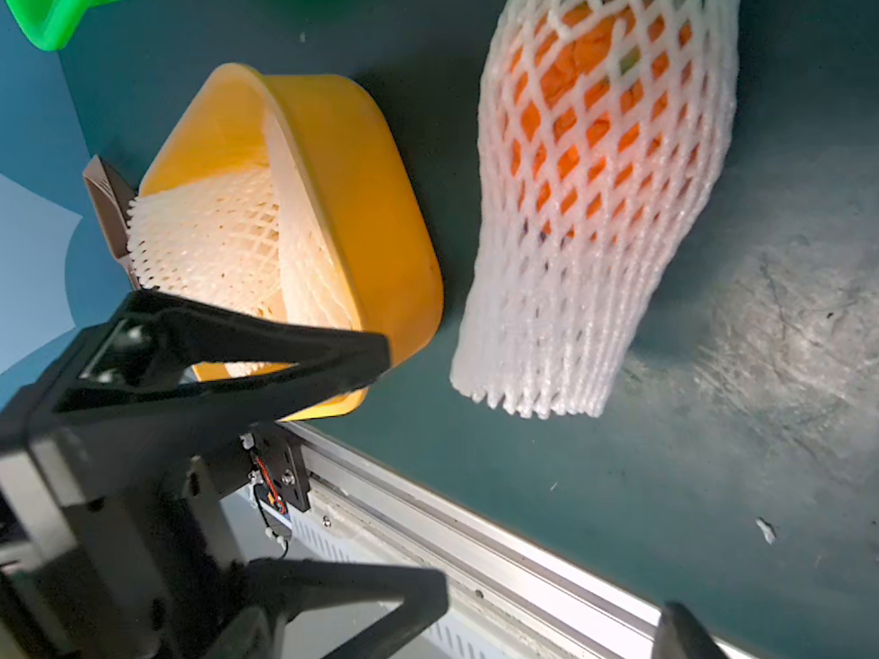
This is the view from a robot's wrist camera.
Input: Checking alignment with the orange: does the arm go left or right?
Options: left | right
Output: right
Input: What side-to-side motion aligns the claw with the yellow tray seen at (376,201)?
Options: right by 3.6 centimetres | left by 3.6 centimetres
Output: left by 3.6 centimetres
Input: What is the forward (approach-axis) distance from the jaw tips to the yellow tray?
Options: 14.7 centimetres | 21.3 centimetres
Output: 21.3 centimetres
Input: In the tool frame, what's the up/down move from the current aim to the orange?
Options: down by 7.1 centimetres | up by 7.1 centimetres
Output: up by 7.1 centimetres
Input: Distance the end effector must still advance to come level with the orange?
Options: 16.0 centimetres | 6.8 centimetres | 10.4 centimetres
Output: 10.4 centimetres
